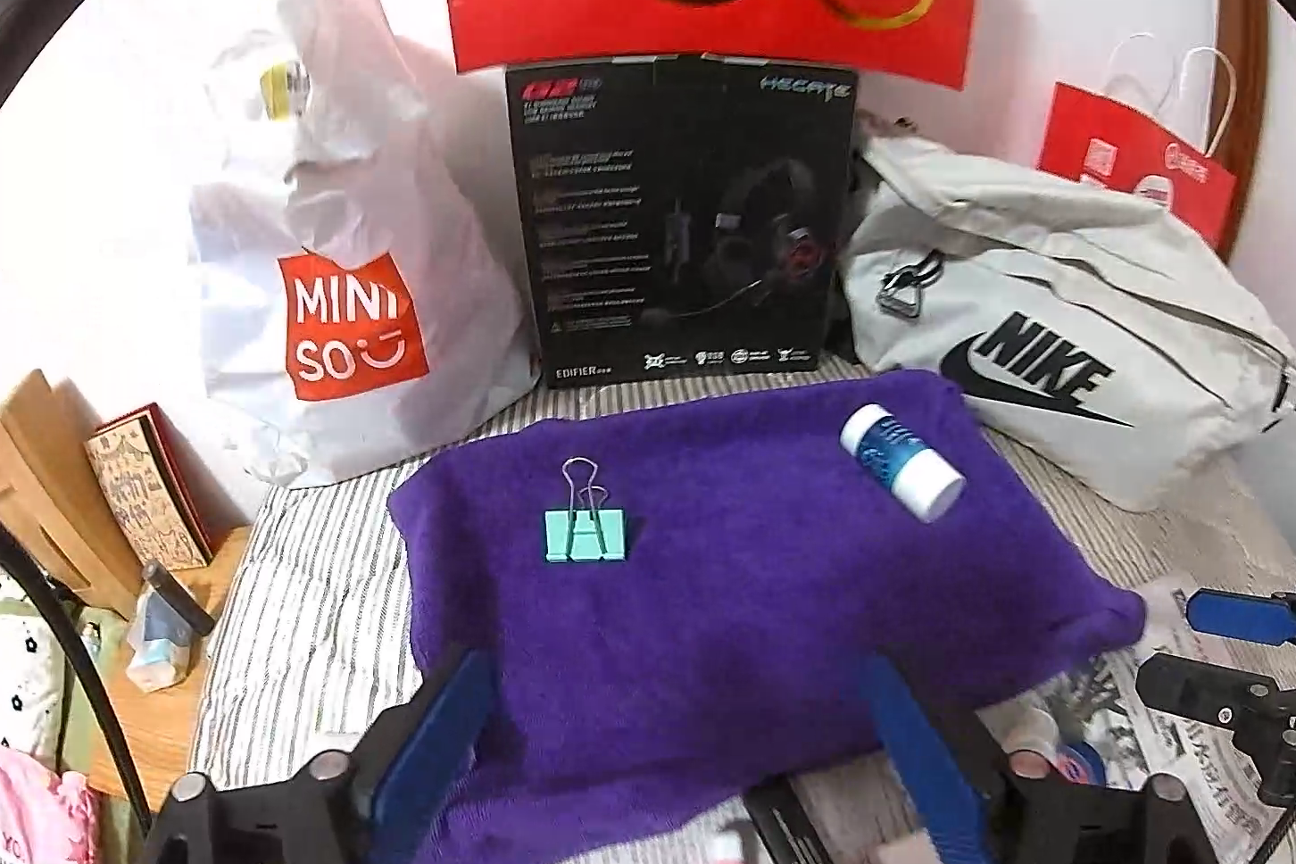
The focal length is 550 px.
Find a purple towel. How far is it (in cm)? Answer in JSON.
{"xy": [685, 672], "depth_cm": 24.5}
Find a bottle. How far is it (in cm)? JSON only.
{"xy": [888, 451], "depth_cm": 30.2}
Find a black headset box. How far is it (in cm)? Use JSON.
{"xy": [685, 185], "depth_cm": 29.3}
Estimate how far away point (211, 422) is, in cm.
43.4
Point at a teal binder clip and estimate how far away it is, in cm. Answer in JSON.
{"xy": [585, 531], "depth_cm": 28.4}
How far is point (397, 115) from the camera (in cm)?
19.0
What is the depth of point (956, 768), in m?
0.067
